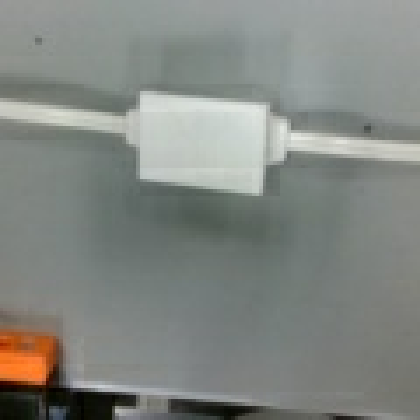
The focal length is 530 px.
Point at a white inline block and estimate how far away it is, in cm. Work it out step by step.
Position in the image: (204, 141)
Edge pixels: (138, 136), (263, 149)
Apparent size = √((263 − 138)² + (149 − 136)²) = 126 px
True size ≈ 4.3 cm
Distance from the camera = focal length × true size ÷ apparent size = 530 × 4.3 ÷ 126 = 18.1 cm
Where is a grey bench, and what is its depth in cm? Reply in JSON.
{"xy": [211, 288], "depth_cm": 22.6}
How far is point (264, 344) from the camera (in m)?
0.24
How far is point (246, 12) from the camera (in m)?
0.18
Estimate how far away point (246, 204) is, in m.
0.21
